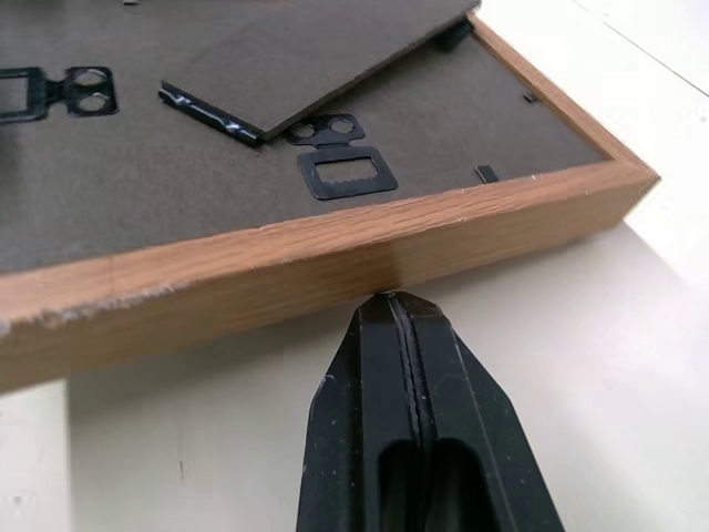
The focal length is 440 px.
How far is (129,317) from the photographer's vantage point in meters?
0.072

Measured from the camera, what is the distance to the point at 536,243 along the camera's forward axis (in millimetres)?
120

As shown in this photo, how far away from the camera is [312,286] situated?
87 mm

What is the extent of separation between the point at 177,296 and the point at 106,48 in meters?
0.096

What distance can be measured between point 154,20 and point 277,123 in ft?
0.217

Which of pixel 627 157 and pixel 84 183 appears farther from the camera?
pixel 627 157

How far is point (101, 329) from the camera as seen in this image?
0.234 feet

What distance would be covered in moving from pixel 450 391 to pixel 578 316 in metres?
0.084

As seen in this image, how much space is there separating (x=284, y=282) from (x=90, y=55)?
96 mm

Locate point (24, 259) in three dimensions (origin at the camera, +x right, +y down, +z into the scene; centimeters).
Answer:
(-5.9, -0.1, 7.9)

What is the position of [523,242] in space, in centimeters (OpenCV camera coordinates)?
(4.6, -0.6, 11.6)

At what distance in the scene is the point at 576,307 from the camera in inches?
5.15

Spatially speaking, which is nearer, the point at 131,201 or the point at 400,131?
the point at 131,201

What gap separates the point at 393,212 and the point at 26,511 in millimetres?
96

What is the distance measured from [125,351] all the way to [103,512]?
0.117ft

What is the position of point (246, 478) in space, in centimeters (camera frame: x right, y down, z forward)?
(-2.2, 4.5, 9.1)

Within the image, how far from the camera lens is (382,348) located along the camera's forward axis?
7.1 cm

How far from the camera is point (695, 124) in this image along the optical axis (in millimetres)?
203

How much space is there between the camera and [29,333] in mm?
65

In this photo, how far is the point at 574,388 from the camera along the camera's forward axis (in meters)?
0.114

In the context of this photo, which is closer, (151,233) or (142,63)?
(151,233)
